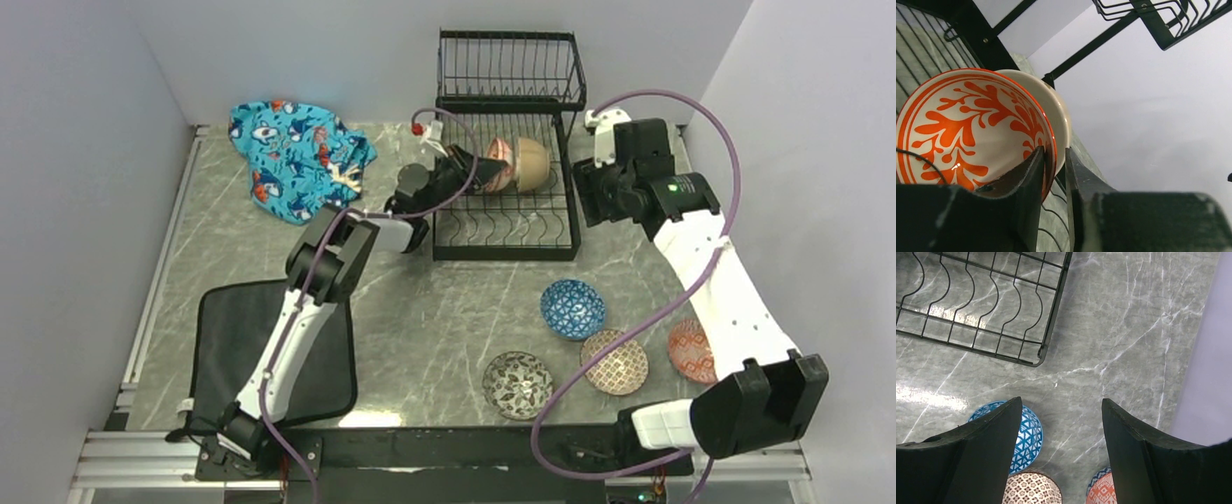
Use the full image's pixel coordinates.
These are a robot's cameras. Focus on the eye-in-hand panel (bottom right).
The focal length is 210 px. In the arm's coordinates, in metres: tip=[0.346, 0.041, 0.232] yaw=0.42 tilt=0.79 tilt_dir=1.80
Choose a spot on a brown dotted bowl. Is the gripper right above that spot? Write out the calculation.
Brown dotted bowl: pixel (1034, 490)
Where the gripper would land: (1042, 374)
Offset right in the image ~ -0.019 m
Offset up in the image ~ -0.179 m
Image right, in the arm's axes = (cos(yaw), sin(yaw)) = (cos(0.42), sin(0.42)) = (0.913, 0.408)
Image up, in the arm's axes = (-sin(yaw), cos(yaw)) = (-0.408, 0.913)
Move = offset right * image right + offset up * image up = -0.019 * (0.913, 0.408) + (-0.179) * (-0.408, 0.913) = (0.056, -0.171) m
Target = tip + move = (0.346, 0.041) + (0.056, -0.171) = (0.402, -0.130) m
Length of the move = sqrt(0.056**2 + (-0.171)**2) = 0.180 m
Lined up (within 0.02 m)? 0.180 >= 0.02, so no
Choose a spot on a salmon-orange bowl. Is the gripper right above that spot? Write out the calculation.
Salmon-orange bowl: pixel (1103, 491)
Where the gripper would land: (1042, 374)
Offset right in the image ~ 0.104 m
Offset up in the image ~ -0.204 m
Image right, in the arm's axes = (cos(yaw), sin(yaw)) = (cos(0.42), sin(0.42)) = (0.913, 0.408)
Image up, in the arm's axes = (-sin(yaw), cos(yaw)) = (-0.408, 0.913)
Move = offset right * image right + offset up * image up = 0.104 * (0.913, 0.408) + (-0.204) * (-0.408, 0.913) = (0.178, -0.144) m
Target = tip + move = (0.346, 0.041) + (0.178, -0.144) = (0.524, -0.103) m
Length of the move = sqrt(0.178**2 + (-0.144)**2) = 0.229 m
Lined up (within 0.02 m)? 0.229 >= 0.02, so no
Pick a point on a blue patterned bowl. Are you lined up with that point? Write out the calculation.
Blue patterned bowl: pixel (1028, 435)
Where the gripper would land: (1042, 374)
Offset right in the image ~ -0.025 m
Offset up in the image ~ -0.098 m
Image right, in the arm's axes = (cos(yaw), sin(yaw)) = (cos(0.42), sin(0.42)) = (0.913, 0.408)
Image up, in the arm's axes = (-sin(yaw), cos(yaw)) = (-0.408, 0.913)
Move = offset right * image right + offset up * image up = -0.025 * (0.913, 0.408) + (-0.098) * (-0.408, 0.913) = (0.017, -0.100) m
Target = tip + move = (0.346, 0.041) + (0.017, -0.100) = (0.363, -0.059) m
Length of the move = sqrt(0.017**2 + (-0.100)**2) = 0.101 m
Lined up (within 0.02 m)? 0.101 >= 0.02, so no
